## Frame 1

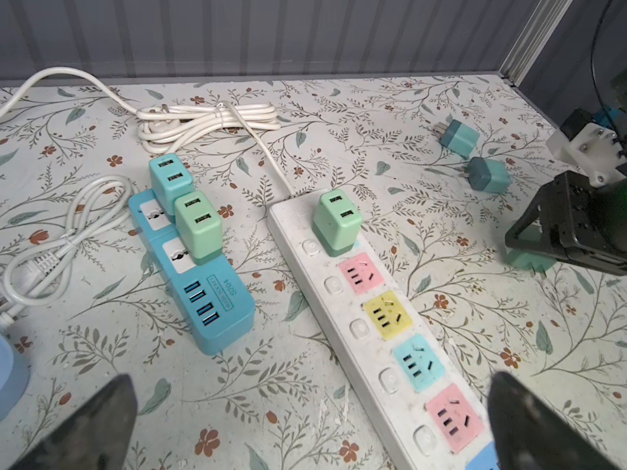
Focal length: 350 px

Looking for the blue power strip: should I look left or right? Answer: left
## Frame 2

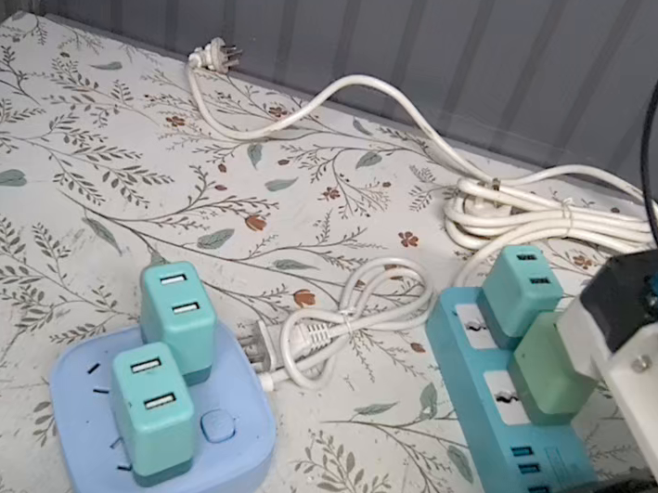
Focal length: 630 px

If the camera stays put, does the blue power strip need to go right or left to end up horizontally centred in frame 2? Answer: left
